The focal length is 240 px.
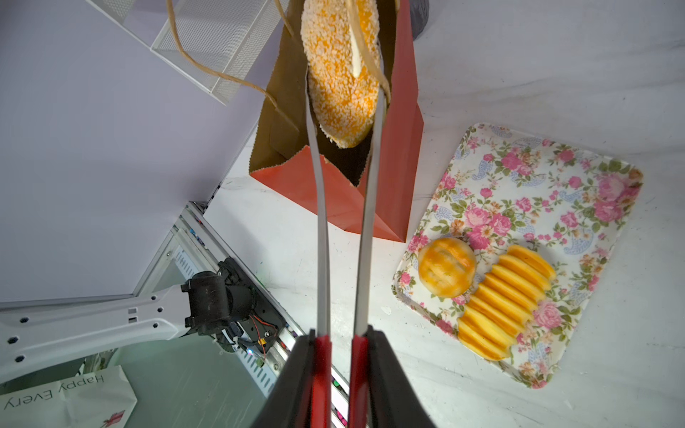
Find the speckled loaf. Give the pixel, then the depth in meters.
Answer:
(341, 74), 0.140 meters

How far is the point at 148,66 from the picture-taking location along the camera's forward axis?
46.1 cm

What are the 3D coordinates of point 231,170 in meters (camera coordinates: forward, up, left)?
(0.606, 0.093, 0.269)

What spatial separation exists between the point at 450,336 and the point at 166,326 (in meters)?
0.399

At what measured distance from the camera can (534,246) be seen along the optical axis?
1.098ft

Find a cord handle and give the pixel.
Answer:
[372,66]

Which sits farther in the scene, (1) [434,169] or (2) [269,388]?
(2) [269,388]

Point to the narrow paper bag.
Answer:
(402,148)

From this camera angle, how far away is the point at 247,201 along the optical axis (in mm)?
564

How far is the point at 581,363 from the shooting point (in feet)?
0.967

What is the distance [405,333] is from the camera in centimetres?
37.6

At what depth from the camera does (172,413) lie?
0.510 m

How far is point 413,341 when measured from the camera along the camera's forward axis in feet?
1.211

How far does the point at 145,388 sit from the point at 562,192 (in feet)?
2.919

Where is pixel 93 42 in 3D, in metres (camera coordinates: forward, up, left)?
(0.394, 0.256, 0.404)

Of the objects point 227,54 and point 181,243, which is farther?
point 181,243

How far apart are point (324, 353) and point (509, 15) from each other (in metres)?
0.586

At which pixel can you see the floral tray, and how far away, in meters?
(556, 192), 0.338 meters

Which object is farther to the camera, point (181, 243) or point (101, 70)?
point (181, 243)

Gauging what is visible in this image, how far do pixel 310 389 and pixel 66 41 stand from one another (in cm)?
59.0

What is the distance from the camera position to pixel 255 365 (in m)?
0.463
